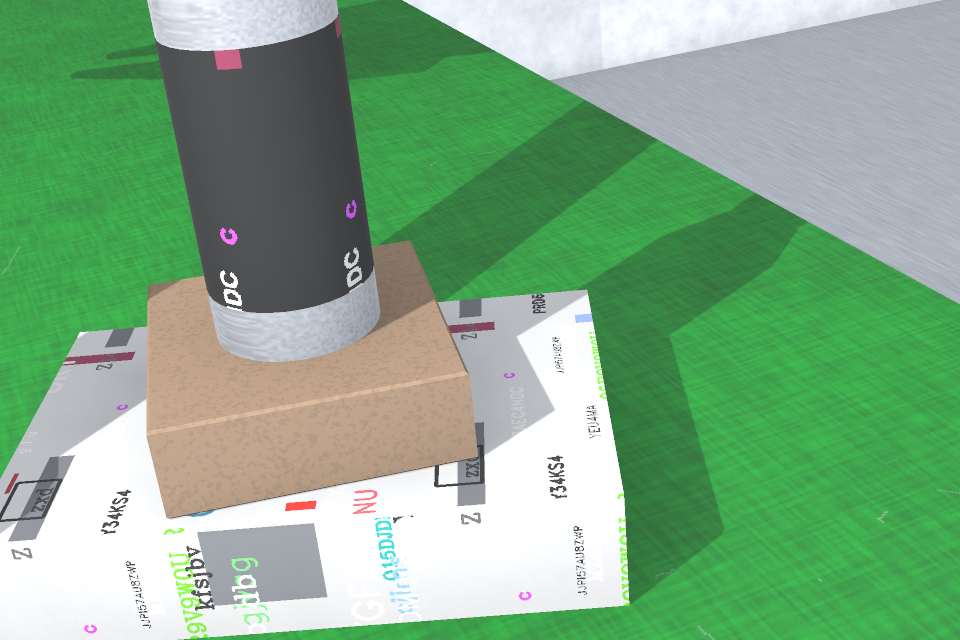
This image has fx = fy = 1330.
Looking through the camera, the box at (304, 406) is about thirteen inches away.
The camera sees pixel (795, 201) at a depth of ninety-eight inches.
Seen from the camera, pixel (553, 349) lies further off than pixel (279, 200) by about three inches.
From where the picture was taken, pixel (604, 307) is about twenty inches away.
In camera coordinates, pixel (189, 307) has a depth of fifteen inches.
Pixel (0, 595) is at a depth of fourteen inches.
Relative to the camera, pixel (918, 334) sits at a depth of eighteen inches.
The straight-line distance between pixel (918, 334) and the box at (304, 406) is nine inches.
